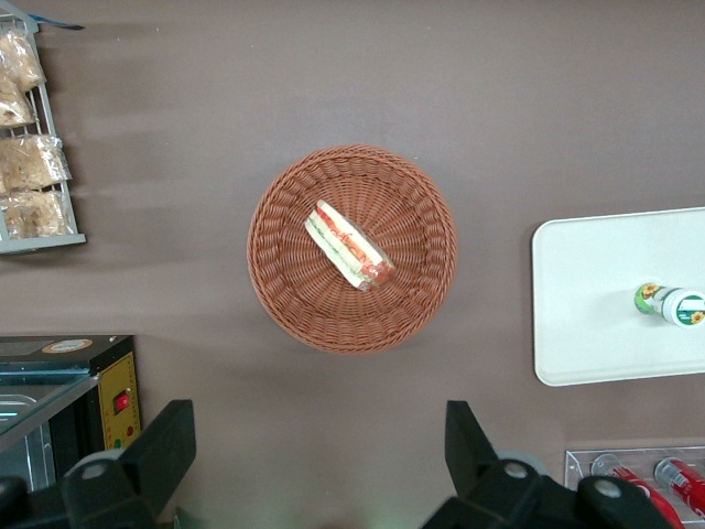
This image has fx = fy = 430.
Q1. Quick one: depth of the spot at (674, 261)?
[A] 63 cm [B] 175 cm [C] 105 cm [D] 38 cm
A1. A

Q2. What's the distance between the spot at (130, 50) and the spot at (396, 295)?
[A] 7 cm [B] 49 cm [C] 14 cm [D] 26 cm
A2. B

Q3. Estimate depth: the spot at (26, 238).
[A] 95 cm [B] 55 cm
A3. B

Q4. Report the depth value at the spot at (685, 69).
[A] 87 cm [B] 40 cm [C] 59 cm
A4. C

